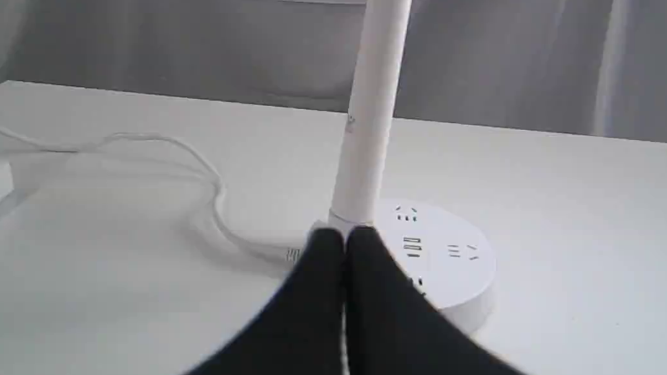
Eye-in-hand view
Prompt: Does the point at <374, 91> appear on the right-hand side relative to the gripper? Write 1 for yes and 0 for no.
Response: 1

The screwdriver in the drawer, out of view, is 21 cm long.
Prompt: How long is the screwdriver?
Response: 21 cm

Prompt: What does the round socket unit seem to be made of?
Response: It seems to be made of smooth plastic.

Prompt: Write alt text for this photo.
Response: A black gripper points toward a round white power strip and an upright white pole on a white table.

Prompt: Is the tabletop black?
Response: No, it's white.

